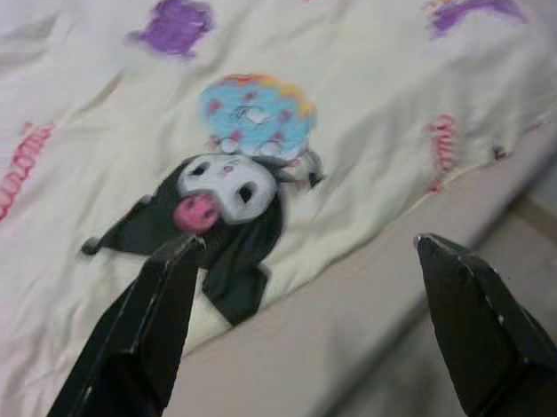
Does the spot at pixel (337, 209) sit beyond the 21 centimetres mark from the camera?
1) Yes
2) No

1) Yes

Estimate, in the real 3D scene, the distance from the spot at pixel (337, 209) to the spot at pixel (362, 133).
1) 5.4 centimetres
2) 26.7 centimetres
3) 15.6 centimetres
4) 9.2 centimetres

4) 9.2 centimetres

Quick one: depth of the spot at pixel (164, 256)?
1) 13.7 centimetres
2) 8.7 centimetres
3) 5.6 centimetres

2) 8.7 centimetres

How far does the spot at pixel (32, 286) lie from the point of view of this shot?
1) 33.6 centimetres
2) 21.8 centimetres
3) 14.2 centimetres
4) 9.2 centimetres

1) 33.6 centimetres

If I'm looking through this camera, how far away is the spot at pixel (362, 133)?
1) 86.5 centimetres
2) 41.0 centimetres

2) 41.0 centimetres

